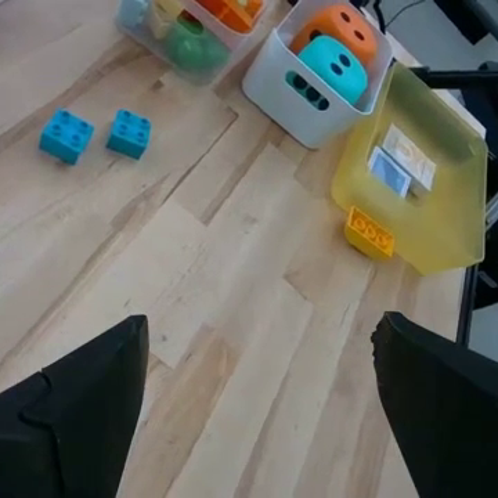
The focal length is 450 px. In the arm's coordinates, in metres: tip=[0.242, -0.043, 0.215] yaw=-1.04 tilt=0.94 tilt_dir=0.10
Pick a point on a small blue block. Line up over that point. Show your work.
Small blue block: pixel (67, 133)
Going straight down, the gripper lands at: (62, 424)
Gap right in the picture ≈ -0.033 m
Gap up in the picture ≈ 0.216 m
Picture right, in the arm's axes = (cos(yaw), sin(yaw)) = (cos(-1.04), sin(-1.04)) = (0.506, -0.862)
Picture up, in the arm's axes = (-sin(yaw), cos(yaw)) = (0.862, 0.506)
Move = gap right × picture right + gap up × picture up = -0.033 × (0.506, -0.862) + 0.216 × (0.862, 0.506) = (0.169, 0.138) m
Target = tip + move = (0.242, -0.043) + (0.169, 0.138) = (0.411, 0.095) m
Length of the move = √(0.169² + 0.138²) = 0.218 m
Lined up before the move (within 0.02 m)? 0.218 ≥ 0.02, so no
